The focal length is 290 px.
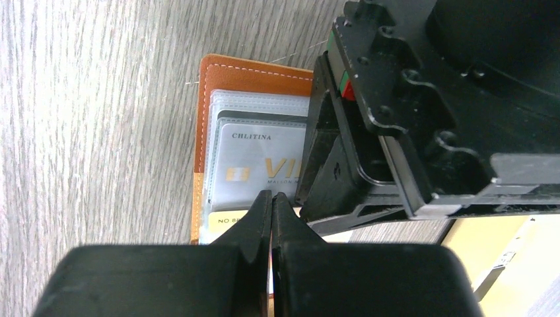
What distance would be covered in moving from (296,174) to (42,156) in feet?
0.379

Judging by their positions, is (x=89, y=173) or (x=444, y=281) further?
(x=89, y=173)

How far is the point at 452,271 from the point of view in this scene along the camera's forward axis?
0.032 meters

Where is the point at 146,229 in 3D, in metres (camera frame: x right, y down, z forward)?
(-0.071, 0.037, 0.155)

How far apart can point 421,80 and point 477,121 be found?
0.051 feet

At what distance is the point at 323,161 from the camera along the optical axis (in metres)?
0.129

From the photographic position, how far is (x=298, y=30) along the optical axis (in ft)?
0.423

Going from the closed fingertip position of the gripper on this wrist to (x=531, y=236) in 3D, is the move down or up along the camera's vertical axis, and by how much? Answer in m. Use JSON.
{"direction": "down", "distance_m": 0.048}

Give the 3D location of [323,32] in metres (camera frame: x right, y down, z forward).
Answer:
(0.022, -0.061, 0.133)

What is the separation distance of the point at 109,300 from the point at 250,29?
0.118 metres

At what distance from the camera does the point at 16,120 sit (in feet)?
0.372

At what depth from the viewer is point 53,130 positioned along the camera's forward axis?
0.119 meters

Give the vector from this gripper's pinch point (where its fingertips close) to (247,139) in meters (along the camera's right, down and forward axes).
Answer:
(-0.010, -0.028, -0.018)

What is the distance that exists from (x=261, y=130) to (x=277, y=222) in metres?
0.049

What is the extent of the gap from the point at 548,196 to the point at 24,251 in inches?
8.46

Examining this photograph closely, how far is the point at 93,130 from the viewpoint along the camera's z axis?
0.124m

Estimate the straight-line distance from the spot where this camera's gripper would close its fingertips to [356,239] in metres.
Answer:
0.096

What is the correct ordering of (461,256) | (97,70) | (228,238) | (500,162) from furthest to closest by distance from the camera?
(461,256), (97,70), (228,238), (500,162)

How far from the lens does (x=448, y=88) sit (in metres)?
0.067

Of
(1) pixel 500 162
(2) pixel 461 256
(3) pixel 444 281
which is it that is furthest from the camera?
(2) pixel 461 256

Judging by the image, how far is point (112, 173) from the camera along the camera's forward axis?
0.443ft

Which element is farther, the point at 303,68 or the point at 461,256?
the point at 461,256

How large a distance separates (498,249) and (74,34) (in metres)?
0.270

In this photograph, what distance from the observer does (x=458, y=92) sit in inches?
2.61

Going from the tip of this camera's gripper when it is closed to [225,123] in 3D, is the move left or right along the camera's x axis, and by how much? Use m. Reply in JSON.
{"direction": "left", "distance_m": 0.019}

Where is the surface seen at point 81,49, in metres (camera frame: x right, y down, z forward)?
(-0.075, -0.043, 0.109)

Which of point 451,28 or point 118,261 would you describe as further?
point 451,28
